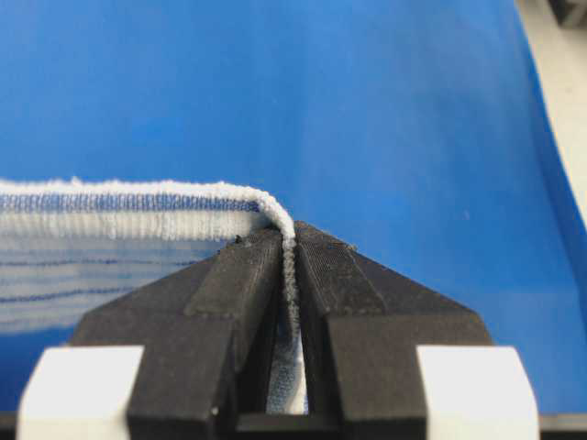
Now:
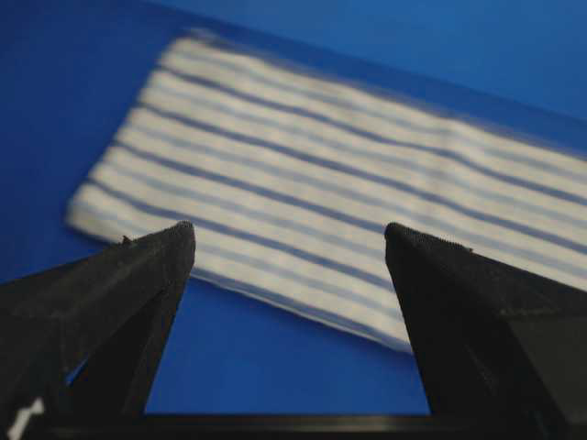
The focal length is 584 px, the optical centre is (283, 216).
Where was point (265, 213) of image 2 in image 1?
out of view
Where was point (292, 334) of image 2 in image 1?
out of view
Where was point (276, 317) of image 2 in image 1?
out of view
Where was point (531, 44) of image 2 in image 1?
out of view
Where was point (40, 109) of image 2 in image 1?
out of view
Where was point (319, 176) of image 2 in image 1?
out of view
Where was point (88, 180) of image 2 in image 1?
out of view
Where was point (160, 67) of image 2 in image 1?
out of view
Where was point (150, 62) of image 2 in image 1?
out of view
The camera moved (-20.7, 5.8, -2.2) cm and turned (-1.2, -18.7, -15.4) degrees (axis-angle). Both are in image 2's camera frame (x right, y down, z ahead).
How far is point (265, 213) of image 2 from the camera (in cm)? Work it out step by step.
In image 1: out of view, so can't triangulate
Estimated depth ≈ 30.2 cm
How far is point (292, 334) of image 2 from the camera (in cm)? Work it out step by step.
In image 1: out of view, so can't triangulate
Estimated depth ≈ 27.9 cm
